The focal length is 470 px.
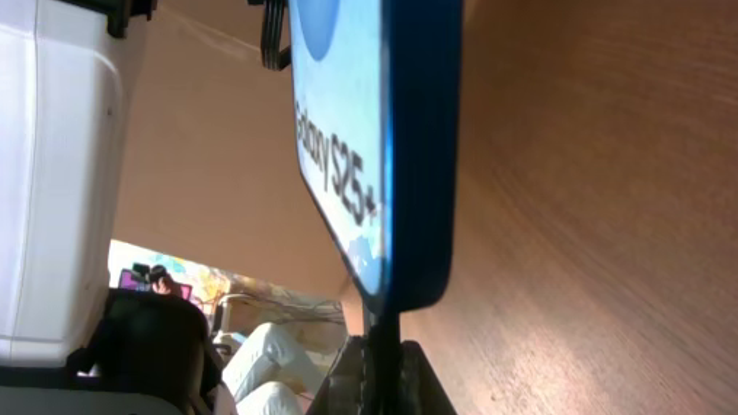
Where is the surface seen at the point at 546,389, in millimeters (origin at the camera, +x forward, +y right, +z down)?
(391, 148, 151)

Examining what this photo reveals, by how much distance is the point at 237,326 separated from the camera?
2.213 meters

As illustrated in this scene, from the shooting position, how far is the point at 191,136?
754 millimetres

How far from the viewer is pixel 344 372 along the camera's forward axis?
77mm

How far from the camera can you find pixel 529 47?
0.555 meters

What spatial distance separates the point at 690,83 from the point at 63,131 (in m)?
0.404

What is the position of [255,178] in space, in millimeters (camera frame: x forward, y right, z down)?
(804, -190, -50)

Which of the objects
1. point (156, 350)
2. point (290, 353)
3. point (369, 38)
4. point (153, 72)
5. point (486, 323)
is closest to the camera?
point (369, 38)

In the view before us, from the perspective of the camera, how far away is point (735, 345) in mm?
269

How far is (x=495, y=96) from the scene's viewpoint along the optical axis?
595 millimetres

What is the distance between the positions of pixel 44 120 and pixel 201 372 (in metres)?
0.184

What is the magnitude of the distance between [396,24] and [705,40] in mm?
404

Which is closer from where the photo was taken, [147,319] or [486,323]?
[147,319]

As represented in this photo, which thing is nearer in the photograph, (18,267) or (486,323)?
(18,267)

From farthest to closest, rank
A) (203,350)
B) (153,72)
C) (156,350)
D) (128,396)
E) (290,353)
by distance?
1. (290,353)
2. (153,72)
3. (203,350)
4. (156,350)
5. (128,396)

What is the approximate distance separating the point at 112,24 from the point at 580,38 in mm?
437

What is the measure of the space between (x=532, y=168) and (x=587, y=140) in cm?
7.3

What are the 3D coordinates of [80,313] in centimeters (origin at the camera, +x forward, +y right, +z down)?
(25.3, -14.9, 5.5)

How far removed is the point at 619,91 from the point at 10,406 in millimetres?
475

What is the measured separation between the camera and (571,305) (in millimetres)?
392

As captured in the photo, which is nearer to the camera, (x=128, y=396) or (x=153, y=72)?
(x=128, y=396)

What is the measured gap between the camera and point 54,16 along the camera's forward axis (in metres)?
0.194

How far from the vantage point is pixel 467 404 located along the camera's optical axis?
18.90 inches
